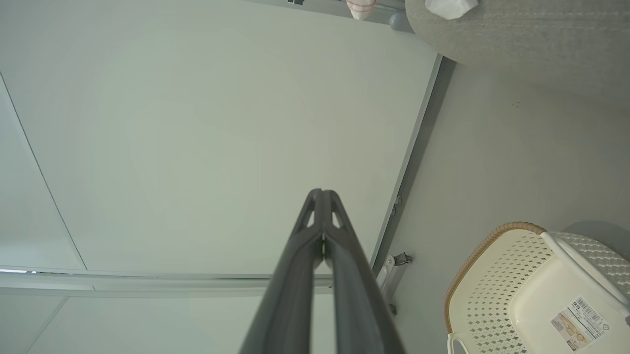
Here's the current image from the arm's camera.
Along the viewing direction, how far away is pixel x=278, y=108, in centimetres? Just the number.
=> 70.7
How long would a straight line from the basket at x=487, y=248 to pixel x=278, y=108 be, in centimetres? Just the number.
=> 59.6
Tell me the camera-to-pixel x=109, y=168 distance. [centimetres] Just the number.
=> 73.7
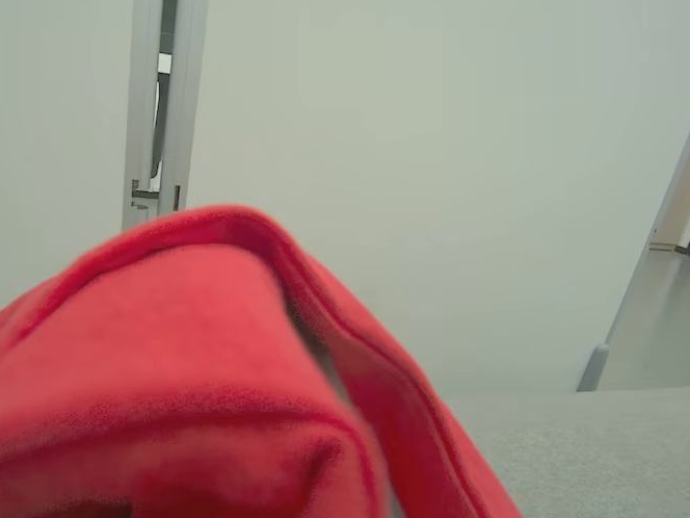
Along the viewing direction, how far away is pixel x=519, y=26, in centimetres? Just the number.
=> 81.5
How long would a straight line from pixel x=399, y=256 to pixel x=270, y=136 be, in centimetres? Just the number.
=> 30.1
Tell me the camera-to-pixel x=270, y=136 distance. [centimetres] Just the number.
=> 69.4
